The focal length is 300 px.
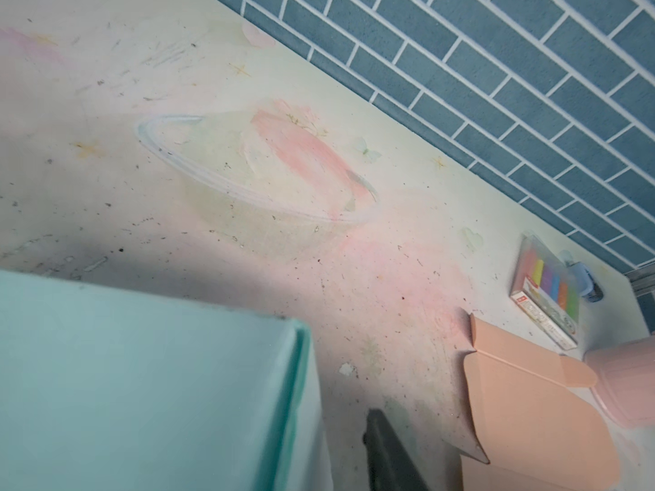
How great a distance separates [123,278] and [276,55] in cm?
38.3

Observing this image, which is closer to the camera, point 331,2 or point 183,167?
point 183,167

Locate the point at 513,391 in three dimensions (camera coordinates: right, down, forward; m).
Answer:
(0.205, 0.151, 0.340)

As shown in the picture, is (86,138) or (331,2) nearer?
(86,138)

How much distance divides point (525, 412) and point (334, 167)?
339mm

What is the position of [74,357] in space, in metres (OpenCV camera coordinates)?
(-0.055, 0.023, 0.065)

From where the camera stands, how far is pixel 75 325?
6.9 centimetres

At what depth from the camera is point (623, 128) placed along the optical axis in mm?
477

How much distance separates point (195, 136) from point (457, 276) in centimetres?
34.7

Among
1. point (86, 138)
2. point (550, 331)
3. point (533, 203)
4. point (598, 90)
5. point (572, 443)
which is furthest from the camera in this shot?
point (533, 203)

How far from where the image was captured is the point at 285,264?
29.3cm

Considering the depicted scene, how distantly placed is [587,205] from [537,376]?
375 millimetres

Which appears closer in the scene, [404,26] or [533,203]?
[404,26]

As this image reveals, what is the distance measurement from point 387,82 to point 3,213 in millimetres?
513

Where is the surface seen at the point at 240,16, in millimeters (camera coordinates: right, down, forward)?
(-135, -330, 474)

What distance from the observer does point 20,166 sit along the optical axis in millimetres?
233

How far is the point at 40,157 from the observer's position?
0.243 m

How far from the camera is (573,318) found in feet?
1.409

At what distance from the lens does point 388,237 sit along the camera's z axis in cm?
37.6

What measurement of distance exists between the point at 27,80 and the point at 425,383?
1.480 ft

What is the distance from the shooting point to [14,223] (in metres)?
0.213

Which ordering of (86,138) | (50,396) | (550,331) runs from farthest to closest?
(550,331)
(86,138)
(50,396)

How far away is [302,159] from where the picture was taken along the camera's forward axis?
37.7 cm
